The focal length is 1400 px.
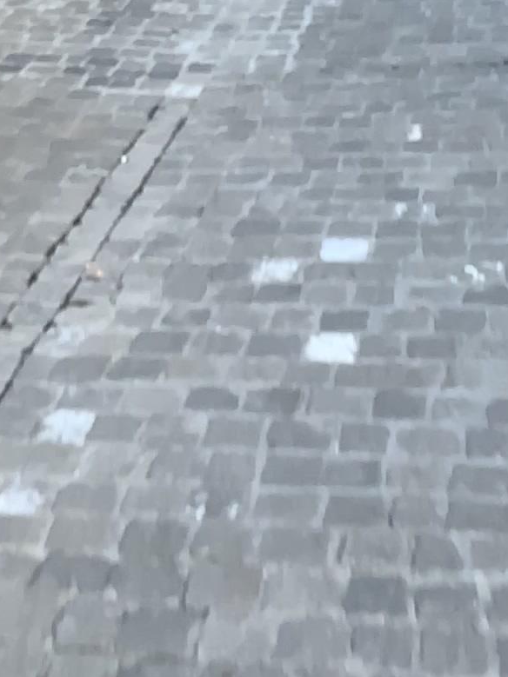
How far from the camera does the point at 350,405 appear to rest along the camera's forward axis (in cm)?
246

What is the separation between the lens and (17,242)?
3.16m

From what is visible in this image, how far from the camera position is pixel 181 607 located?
2.00 meters

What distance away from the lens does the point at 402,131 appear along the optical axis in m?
3.68

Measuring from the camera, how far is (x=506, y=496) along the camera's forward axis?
219 cm

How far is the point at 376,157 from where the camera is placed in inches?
139

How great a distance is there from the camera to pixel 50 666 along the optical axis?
6.25 feet

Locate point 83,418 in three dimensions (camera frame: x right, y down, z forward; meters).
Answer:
(-0.30, 0.14, 2.48)

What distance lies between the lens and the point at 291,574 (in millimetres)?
2054

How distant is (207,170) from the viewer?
3507 millimetres
